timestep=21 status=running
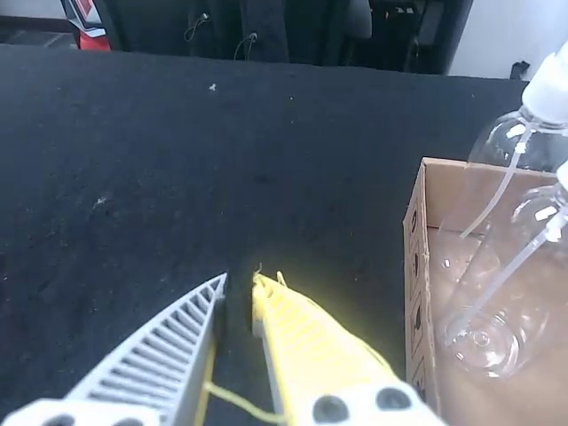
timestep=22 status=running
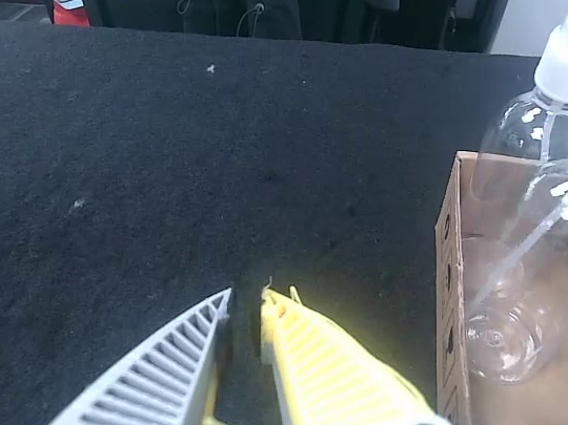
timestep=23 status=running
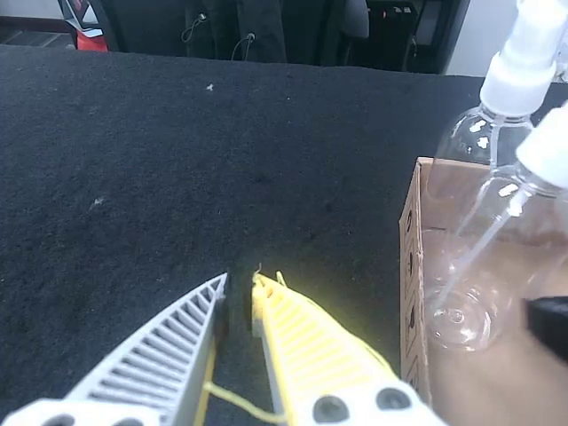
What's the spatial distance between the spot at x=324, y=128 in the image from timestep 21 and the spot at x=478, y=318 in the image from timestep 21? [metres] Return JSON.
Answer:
{"value_m": 0.216}
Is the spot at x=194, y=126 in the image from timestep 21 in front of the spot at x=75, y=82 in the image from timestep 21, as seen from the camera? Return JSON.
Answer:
{"value": true}
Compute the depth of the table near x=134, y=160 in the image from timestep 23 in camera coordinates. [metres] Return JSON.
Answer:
{"value_m": 0.358}
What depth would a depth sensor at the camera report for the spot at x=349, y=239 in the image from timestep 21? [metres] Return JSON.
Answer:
{"value_m": 0.286}
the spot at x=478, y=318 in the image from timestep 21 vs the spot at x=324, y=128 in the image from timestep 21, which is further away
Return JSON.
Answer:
{"value": "spot at x=324, y=128 in the image from timestep 21"}
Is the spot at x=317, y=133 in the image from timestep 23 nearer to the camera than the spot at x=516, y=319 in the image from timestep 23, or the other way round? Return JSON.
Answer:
{"value": "spot at x=516, y=319 in the image from timestep 23"}
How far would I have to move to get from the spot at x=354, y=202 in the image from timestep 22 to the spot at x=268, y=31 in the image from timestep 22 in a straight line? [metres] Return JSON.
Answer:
{"value_m": 0.412}
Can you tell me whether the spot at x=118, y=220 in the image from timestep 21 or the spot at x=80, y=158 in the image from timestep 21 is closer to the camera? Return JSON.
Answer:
{"value": "spot at x=118, y=220 in the image from timestep 21"}
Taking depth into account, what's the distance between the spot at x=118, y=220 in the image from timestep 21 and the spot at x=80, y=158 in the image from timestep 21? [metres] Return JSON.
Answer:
{"value_m": 0.097}
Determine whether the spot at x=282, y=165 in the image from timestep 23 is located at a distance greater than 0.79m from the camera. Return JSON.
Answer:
{"value": false}
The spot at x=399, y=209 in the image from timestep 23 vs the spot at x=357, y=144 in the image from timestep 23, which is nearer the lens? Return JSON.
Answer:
{"value": "spot at x=399, y=209 in the image from timestep 23"}
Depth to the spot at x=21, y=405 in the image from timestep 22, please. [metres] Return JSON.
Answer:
{"value_m": 0.226}
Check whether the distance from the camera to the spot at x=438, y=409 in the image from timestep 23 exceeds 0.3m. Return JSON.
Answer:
{"value": false}
